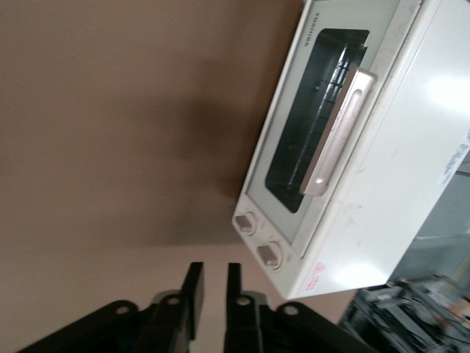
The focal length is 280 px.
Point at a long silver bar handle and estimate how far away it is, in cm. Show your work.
Position in the image: (360, 81)
Edges: (309, 194), (364, 70)
Size in the image = √((364 - 309)² + (194 - 70)²) = 136 px
Actual size ≈ 13.3 cm
Distance = focal length · actual size / size in the image = 280 · 13.3 / 136 = 27.4 cm
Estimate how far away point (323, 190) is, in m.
0.309
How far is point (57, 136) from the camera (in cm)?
34.4
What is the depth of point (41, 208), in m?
0.374
